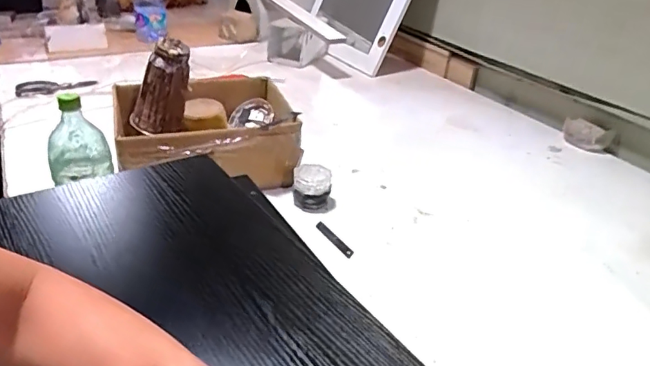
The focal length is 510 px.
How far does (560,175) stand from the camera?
106.1cm

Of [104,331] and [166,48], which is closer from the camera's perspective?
[104,331]

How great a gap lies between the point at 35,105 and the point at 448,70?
1223 mm

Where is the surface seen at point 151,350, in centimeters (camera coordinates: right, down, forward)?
(-11.4, 11.0, 33.1)

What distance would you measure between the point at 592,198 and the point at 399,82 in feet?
2.373

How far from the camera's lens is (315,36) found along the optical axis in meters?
1.632

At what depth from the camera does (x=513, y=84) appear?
4.774 ft

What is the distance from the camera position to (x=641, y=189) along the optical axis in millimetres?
1029

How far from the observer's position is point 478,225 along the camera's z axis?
0.904m

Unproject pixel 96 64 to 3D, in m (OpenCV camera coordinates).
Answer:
(-0.713, -0.369, 1.578)

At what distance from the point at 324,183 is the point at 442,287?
0.907ft

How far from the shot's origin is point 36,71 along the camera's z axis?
4.973ft

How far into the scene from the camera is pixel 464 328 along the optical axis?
0.872 metres

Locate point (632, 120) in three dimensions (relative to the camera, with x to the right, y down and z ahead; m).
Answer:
(0.702, -0.142, 1.182)

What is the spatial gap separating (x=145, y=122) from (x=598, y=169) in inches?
37.36

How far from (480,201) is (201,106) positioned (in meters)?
0.573

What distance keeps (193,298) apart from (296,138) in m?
0.358

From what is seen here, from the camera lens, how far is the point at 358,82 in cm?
156.7

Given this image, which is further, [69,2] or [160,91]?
[69,2]

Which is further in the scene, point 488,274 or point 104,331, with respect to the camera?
point 488,274

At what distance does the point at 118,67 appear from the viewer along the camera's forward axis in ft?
5.134

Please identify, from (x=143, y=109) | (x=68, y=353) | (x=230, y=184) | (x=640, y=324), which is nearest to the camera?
(x=68, y=353)

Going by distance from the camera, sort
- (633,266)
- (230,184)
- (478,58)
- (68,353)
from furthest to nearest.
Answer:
(478,58), (633,266), (230,184), (68,353)
